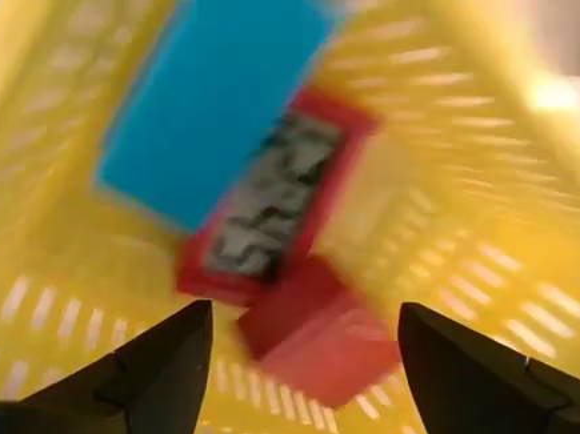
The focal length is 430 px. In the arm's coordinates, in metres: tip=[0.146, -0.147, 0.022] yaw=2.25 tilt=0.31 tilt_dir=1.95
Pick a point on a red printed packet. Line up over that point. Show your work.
Red printed packet: pixel (274, 200)
Where the gripper would land: (268, 265)
Error right in the picture: about 0.001 m
Error up in the picture: about 0.022 m
Picture right, in the arm's axes = (cos(yaw), sin(yaw)) = (cos(2.25), sin(2.25)) = (-0.628, 0.778)
Picture up, in the arm's axes = (-sin(yaw), cos(yaw)) = (-0.778, -0.628)
Move = error right * picture right + error up * picture up = 0.001 * (-0.628, 0.778) + 0.022 * (-0.778, -0.628) = (-0.018, -0.013) m
New position = tip + move = (0.146, -0.147) + (-0.018, -0.013) = (0.128, -0.160) m
Distance to move = sqrt((-0.018)^2 + (-0.013)^2) = 0.022 m
Already lined up (within 0.02 m)? 0.022 >= 0.02, so no
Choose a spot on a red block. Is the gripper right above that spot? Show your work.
Red block: pixel (320, 333)
Where the gripper would land: (268, 265)
Error right in the picture: about 0.013 m
Error up in the picture: about -0.018 m
Picture right, in the arm's axes = (cos(yaw), sin(yaw)) = (cos(2.25), sin(2.25)) = (-0.628, 0.778)
Picture up, in the arm's axes = (-sin(yaw), cos(yaw)) = (-0.778, -0.628)
Move = error right * picture right + error up * picture up = 0.013 * (-0.628, 0.778) + (-0.018) * (-0.778, -0.628) = (0.006, 0.021) m
New position = tip + move = (0.146, -0.147) + (0.006, 0.021) = (0.152, -0.126) m
Distance to move = sqrt(0.006^2 + 0.021^2) = 0.022 m
Lined up (within 0.02 m)? 0.022 >= 0.02, so no
